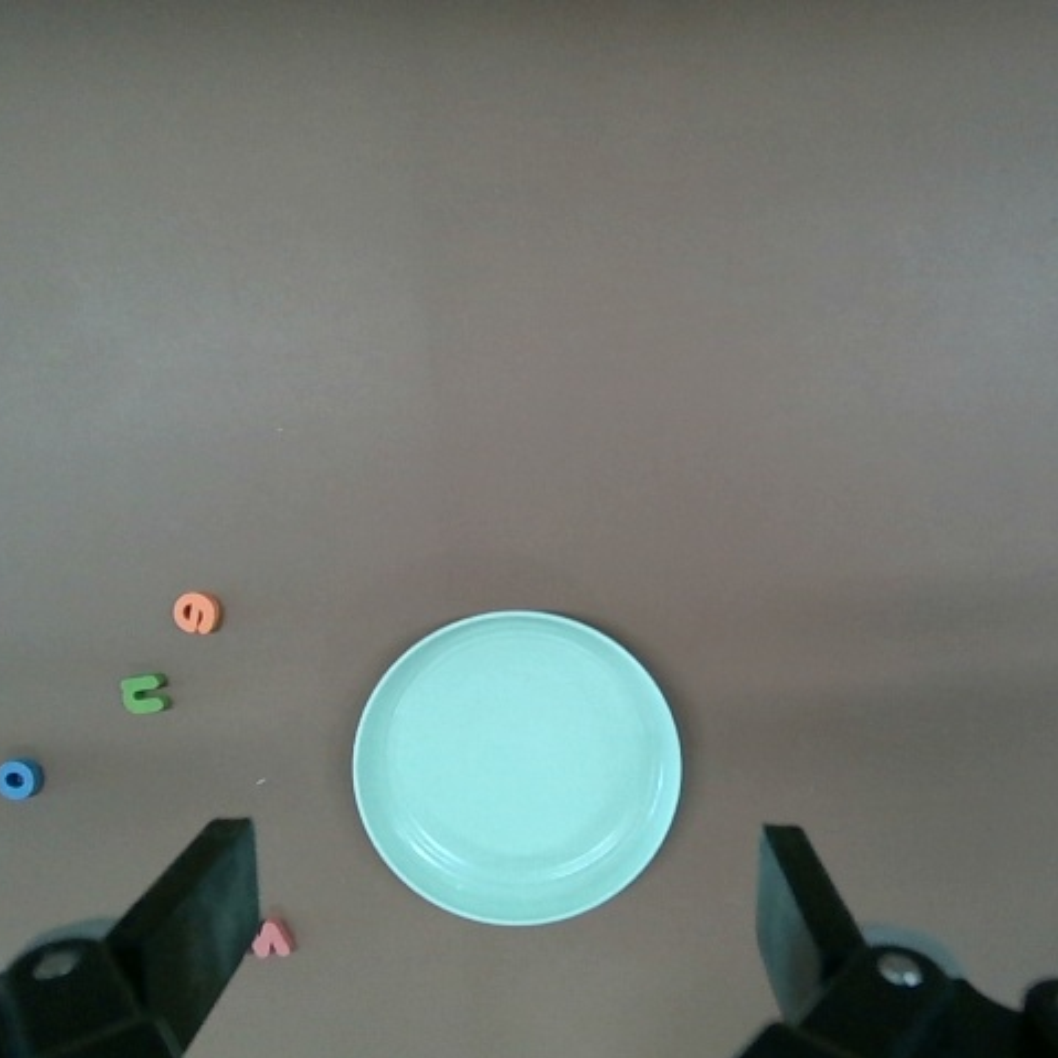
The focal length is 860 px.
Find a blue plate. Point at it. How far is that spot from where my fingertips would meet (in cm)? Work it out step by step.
Where the fingertips would meet: pixel (514, 844), depth ~ 16.4 cm
Blue plate: pixel (517, 760), depth ~ 53.2 cm
Ahead = object depth - fingertip depth = 53.2 - 16.4 = 36.8 cm
Right of the fingertips ~ -2.2 cm
Down from the fingertips ~ 8.2 cm
Distance = sqrt(ahead**2 + right**2 + down**2) = sqrt(36.8**2 + (-2.2)**2 + 8.2**2) = 37.8 cm
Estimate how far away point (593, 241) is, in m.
0.503
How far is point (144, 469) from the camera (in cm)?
51.9
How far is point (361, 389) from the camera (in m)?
0.513
